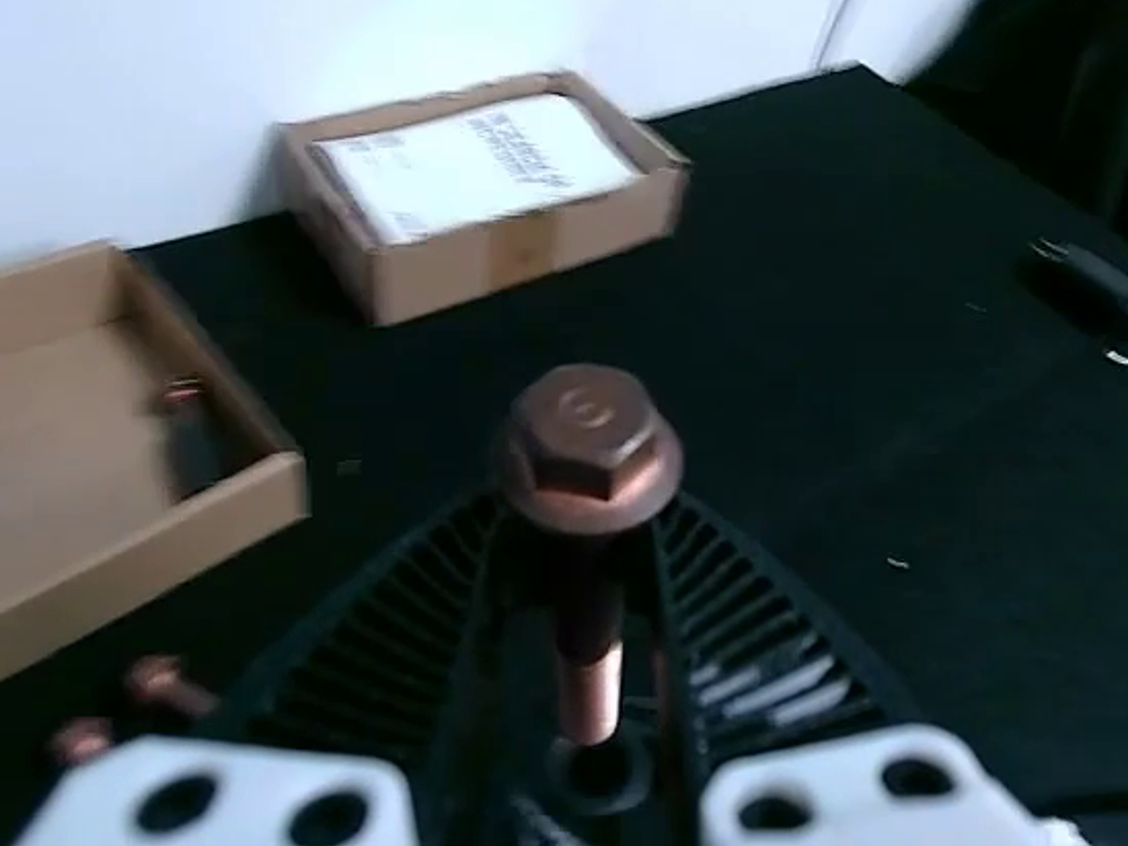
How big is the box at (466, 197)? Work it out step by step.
Physical size ≈ 20.5 cm
Opposite edges: (306, 230), (678, 154)
Apparent size = √((678 − 306)² + (230 − 154)²) = 380 px
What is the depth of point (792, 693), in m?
0.088
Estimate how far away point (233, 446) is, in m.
0.387
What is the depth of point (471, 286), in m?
0.481
